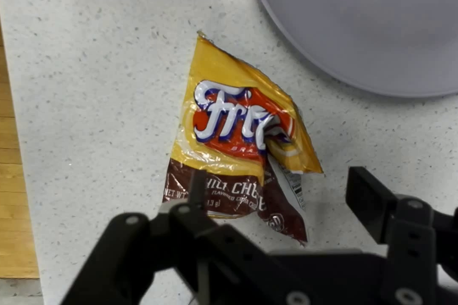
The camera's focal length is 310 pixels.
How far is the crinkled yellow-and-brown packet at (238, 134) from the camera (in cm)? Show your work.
Physical span ≈ 9.4 cm
Edges: (180, 121), (313, 151)
Span in pixels = √((313 − 180)² + (151 − 121)²) = 136 px
Distance = focal length × physical span ÷ span in pixels = 310 × 9.4 ÷ 136 = 21.4 cm
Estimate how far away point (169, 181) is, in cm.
23.5
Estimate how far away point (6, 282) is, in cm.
130.8
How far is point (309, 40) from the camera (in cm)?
20.2
